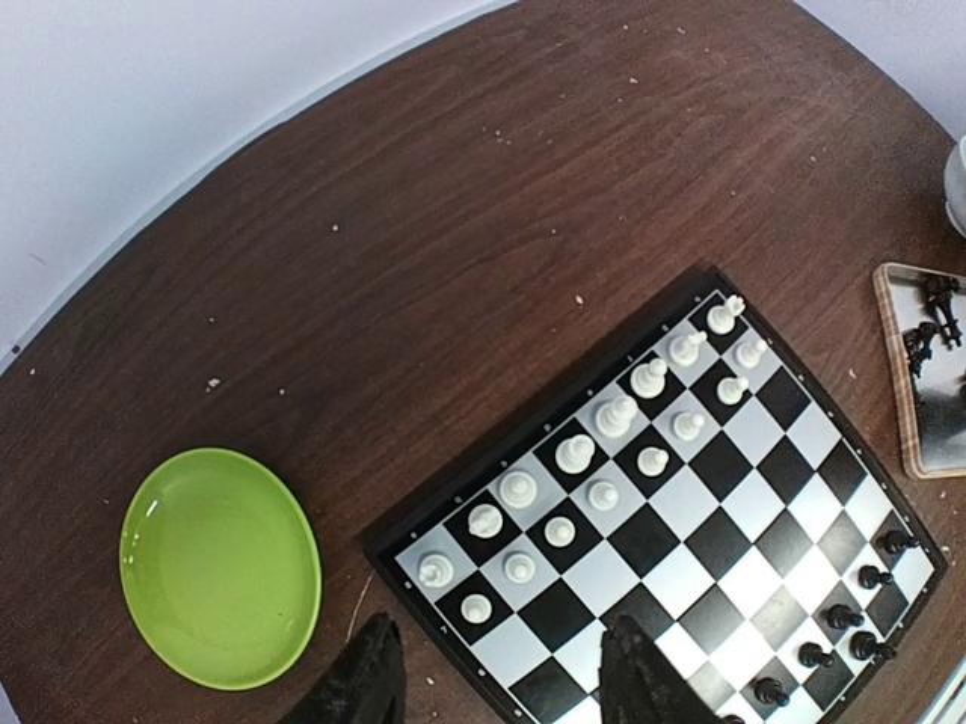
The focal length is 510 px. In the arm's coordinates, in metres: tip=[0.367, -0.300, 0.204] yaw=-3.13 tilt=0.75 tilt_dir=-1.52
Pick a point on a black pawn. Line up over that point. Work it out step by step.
Black pawn: pixel (770, 693)
Where the gripper would land: (510, 581)
Offset right in the image: about 0.151 m
Offset up in the image: about -0.078 m
Image right, in the arm's axes = (cos(yaw), sin(yaw)) = (cos(-3.13), sin(-3.13)) = (-1.000, -0.012)
Image up, in the arm's axes = (-sin(yaw), cos(yaw)) = (0.012, -1.000)
Move = offset right * image right + offset up * image up = 0.151 * (-1.000, -0.012) + (-0.078) * (0.012, -1.000) = (-0.152, 0.076) m
Goal = tip + move = (0.367, -0.300) + (-0.152, 0.076) = (0.215, -0.224) m
Length of the move = sqrt((-0.152)^2 + 0.076^2) = 0.170 m
Lined up to begin with (within 0.02 m)? 0.170 >= 0.02, so no
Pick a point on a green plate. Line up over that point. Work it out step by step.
Green plate: pixel (219, 554)
Where the gripper would land: (510, 581)
Offset right in the image: about -0.182 m
Offset up in the image: about 0.001 m
Image right, in the arm's axes = (cos(yaw), sin(yaw)) = (cos(-3.13), sin(-3.13)) = (-1.000, -0.012)
Image up, in the arm's axes = (-sin(yaw), cos(yaw)) = (0.012, -1.000)
Move = offset right * image right + offset up * image up = -0.182 * (-1.000, -0.012) + 0.001 * (0.012, -1.000) = (0.182, 0.001) m
Goal = tip + move = (0.367, -0.300) + (0.182, 0.001) = (0.549, -0.299) m
Length of the move = sqrt(0.182^2 + 0.001^2) = 0.182 m
Lined up to begin with (within 0.02 m)? 0.182 >= 0.02, so no
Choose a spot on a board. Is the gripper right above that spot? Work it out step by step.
Board: pixel (729, 551)
Where the gripper would land: (510, 581)
Offset right in the image: about 0.125 m
Offset up in the image: about 0.011 m
Image right, in the arm's axes = (cos(yaw), sin(yaw)) = (cos(-3.13), sin(-3.13)) = (-1.000, -0.012)
Image up, in the arm's axes = (-sin(yaw), cos(yaw)) = (0.012, -1.000)
Move = offset right * image right + offset up * image up = 0.125 * (-1.000, -0.012) + 0.011 * (0.012, -1.000) = (-0.125, -0.012) m
Goal = tip + move = (0.367, -0.300) + (-0.125, -0.012) = (0.242, -0.312) m
Length of the move = sqrt((-0.125)^2 + (-0.012)^2) = 0.126 m
Lined up (within 0.02 m)? 0.126 >= 0.02, so no
